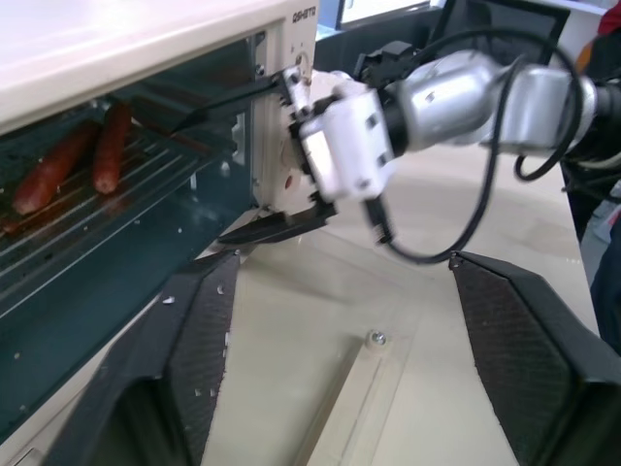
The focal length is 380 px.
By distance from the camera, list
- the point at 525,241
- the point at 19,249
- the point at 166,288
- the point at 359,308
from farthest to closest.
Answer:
1. the point at 525,241
2. the point at 359,308
3. the point at 19,249
4. the point at 166,288

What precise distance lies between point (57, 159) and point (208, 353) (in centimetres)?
26.3

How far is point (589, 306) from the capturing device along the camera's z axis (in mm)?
333

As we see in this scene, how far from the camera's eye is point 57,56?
0.421 feet

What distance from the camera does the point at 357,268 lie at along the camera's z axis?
1.065ft

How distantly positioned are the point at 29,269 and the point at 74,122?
163mm

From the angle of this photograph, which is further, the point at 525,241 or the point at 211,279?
the point at 525,241

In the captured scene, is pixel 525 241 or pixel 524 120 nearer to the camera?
pixel 524 120

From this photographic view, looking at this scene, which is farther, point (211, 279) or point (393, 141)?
point (393, 141)

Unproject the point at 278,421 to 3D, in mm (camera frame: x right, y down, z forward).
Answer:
(-19, 111, 225)

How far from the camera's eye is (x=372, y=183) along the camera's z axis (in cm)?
19.9

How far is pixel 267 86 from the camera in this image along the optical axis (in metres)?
0.238

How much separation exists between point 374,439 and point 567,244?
0.306m

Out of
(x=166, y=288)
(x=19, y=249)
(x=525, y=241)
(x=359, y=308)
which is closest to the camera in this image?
(x=166, y=288)

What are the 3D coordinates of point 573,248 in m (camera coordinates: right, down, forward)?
(0.271, 0.014, 0.390)

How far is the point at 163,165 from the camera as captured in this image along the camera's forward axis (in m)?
0.282

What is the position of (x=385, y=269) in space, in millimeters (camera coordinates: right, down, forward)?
(64, 30, 328)

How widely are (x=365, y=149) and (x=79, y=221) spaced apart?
7.38 inches

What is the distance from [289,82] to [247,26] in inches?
1.47

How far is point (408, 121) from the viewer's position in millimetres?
234

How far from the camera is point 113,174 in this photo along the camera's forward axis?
0.869ft

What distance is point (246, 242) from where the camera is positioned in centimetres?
27.6

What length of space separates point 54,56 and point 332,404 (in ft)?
0.728
